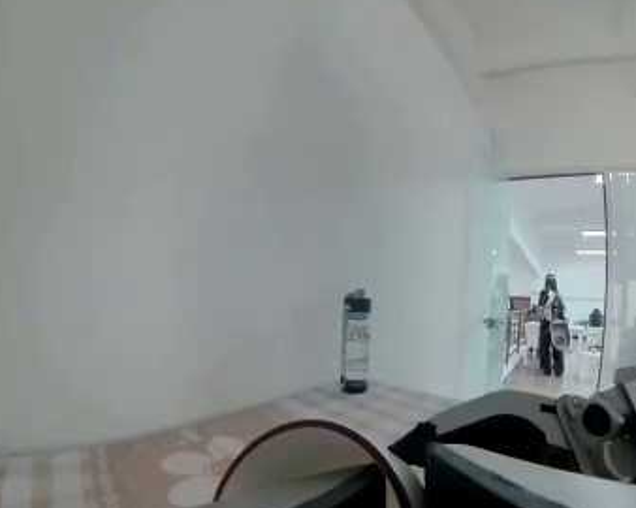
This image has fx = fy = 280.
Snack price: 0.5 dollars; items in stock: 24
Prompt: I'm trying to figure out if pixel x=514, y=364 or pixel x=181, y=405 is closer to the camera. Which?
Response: pixel x=181, y=405

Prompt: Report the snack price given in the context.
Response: The snack price is 0.5 dollars.

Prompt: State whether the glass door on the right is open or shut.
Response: The glass door is open.

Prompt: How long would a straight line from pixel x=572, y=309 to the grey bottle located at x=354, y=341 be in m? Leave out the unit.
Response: 3.02

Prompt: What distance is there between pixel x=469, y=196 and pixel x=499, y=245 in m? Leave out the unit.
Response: 0.69

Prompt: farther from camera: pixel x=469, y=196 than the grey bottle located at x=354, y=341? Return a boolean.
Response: true

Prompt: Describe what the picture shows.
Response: A bottle with a dark lid stands on a patterned tablecloth against a pale wall, with parts of a gripper in the foreground and a person visible through an open glass doorway on the right.

